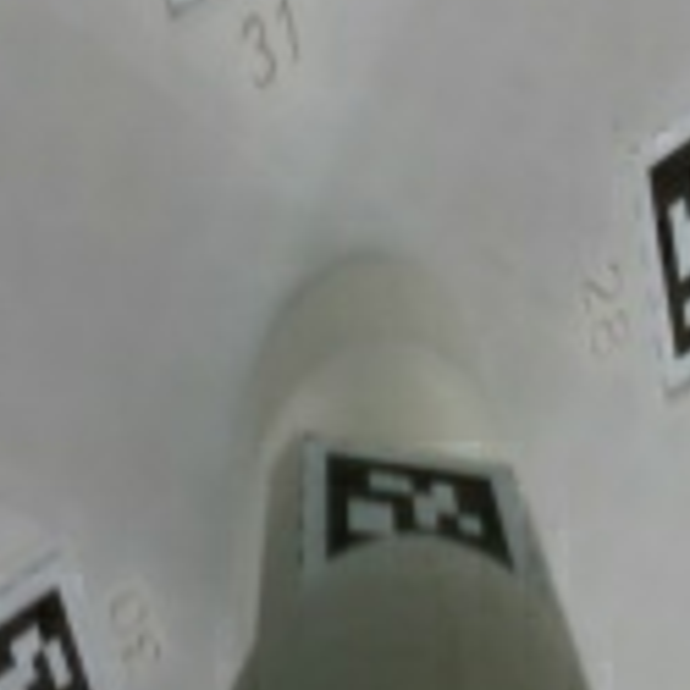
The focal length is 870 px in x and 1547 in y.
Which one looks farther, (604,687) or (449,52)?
(604,687)

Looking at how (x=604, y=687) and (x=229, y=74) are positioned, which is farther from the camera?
(x=604, y=687)

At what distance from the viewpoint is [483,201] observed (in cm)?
14.0

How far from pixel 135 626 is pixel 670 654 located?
0.096 meters

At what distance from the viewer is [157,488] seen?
14.5 centimetres

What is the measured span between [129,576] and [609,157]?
8.8cm

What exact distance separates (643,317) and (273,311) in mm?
62

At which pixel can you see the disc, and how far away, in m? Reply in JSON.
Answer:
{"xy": [63, 322], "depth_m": 0.139}

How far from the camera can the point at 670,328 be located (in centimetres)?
14.6

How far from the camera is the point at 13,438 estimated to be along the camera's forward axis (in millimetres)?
141

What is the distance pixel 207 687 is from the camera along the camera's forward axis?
15.1 centimetres

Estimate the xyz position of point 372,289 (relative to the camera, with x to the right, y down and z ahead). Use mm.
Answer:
(4, -5, 138)

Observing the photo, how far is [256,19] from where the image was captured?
13.3 centimetres

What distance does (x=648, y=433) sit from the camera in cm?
14.9

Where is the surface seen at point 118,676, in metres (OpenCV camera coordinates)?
(-0.039, 0.032, 0.150)

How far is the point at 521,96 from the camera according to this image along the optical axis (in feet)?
0.453
